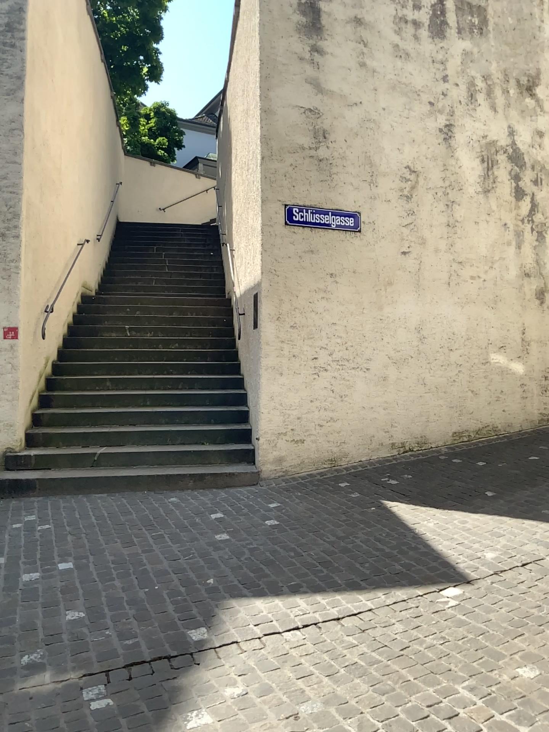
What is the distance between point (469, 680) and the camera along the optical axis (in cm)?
259

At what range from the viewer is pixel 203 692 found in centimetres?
261

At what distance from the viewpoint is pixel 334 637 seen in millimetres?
3061

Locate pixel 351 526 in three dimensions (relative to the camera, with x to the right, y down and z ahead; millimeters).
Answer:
(578, 1233, 4633)

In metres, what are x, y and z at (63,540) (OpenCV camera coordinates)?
(-1.52, 1.26, 4.36)

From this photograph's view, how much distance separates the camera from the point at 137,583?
3709 millimetres

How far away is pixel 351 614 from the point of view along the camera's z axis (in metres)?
3.31

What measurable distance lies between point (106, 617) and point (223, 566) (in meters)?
0.89

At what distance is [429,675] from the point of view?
2656 millimetres

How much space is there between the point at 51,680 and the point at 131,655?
0.37m

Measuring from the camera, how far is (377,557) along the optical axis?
406cm

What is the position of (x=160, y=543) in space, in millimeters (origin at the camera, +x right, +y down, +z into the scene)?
(-821, 1274, 4332)

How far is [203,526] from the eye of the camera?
4.69 meters

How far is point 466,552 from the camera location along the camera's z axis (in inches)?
161
